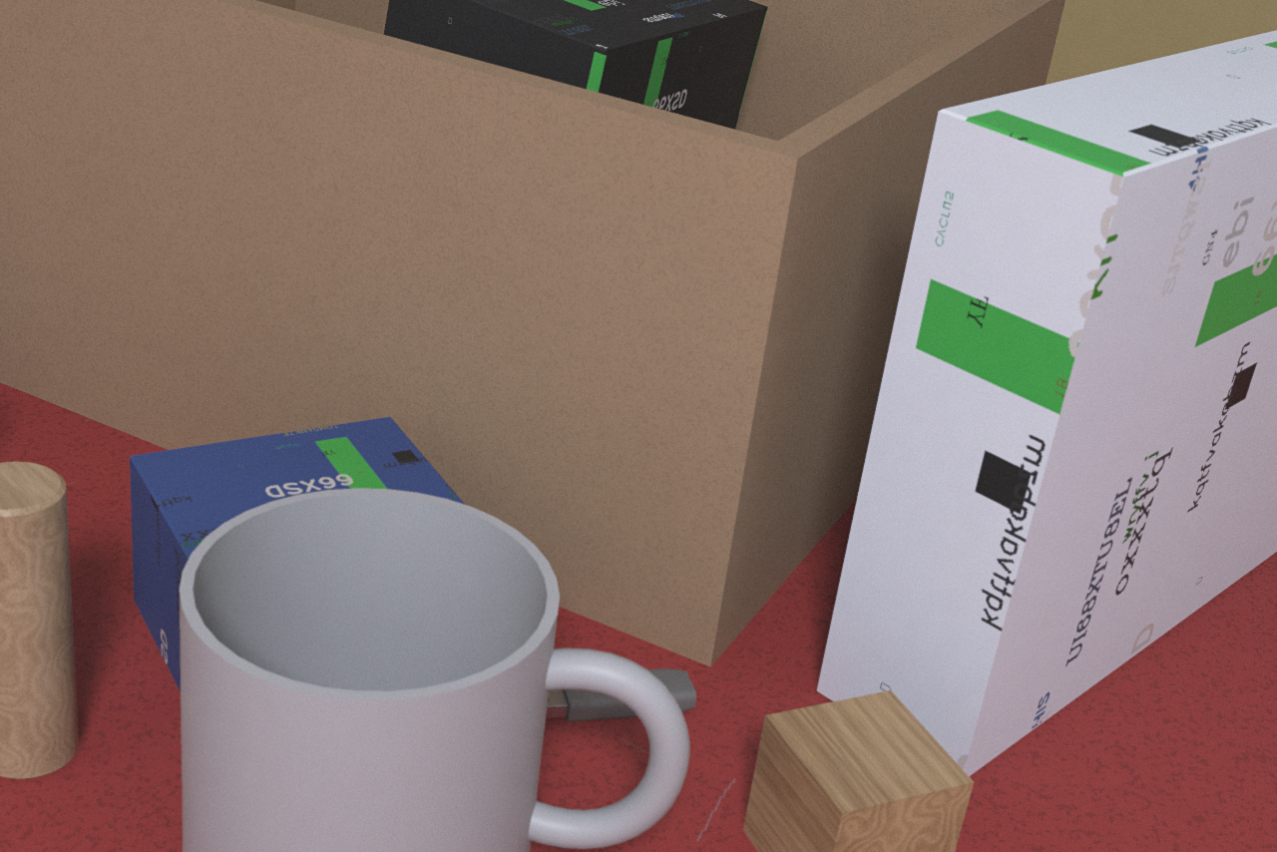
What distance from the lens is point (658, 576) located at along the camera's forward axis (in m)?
0.522

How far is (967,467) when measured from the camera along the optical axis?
1.496 feet

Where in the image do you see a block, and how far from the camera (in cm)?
(854, 781), 42.1 cm

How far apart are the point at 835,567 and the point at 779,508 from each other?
0.058 meters

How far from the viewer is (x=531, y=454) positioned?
52.7 centimetres

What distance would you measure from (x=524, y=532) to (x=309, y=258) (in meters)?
0.114

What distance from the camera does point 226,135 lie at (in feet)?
1.759

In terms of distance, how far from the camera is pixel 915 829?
42.6 centimetres

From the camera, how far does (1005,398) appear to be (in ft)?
1.448

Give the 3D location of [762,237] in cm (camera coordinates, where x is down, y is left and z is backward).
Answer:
(-5.3, -3.5, -46.1)

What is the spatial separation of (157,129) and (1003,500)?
0.992 ft

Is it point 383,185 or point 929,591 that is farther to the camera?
point 383,185

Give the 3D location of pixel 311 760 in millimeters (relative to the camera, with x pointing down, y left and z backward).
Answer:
(74, 72, -364)

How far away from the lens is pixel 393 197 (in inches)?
20.25

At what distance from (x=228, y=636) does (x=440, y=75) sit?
0.583 feet

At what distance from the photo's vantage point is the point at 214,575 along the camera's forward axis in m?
0.407

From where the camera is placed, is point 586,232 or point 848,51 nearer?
point 586,232

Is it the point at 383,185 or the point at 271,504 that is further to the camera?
the point at 383,185
